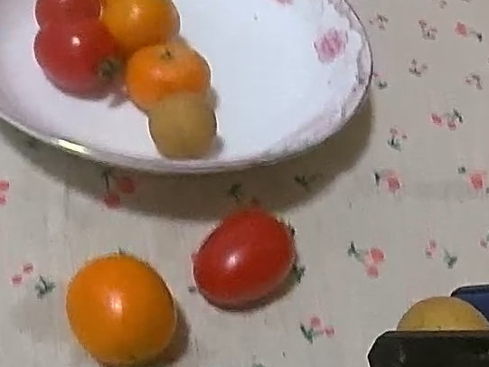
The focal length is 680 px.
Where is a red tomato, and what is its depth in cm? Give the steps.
Location: (249, 255)
Endpoints: (206, 298), (282, 222)
Span in the image = √((282 − 206)² + (298 − 222)²) = 107 px
Actual span ≈ 3.7 cm
Depth = focal length × actual span / span in the image = 680 × 3.7 / 107 = 23.5 cm
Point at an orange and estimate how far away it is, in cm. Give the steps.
Location: (117, 300)
Endpoints: (79, 269), (163, 352)
Span in the image = √((163 − 79)² + (352 − 269)²) = 118 px
Actual span ≈ 3.6 cm
Depth = focal length × actual span / span in the image = 680 × 3.6 / 118 = 20.7 cm
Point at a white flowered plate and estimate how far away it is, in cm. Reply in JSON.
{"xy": [284, 42], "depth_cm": 31.5}
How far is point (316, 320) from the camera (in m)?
0.237
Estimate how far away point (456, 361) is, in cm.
15.2
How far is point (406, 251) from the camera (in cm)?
26.1
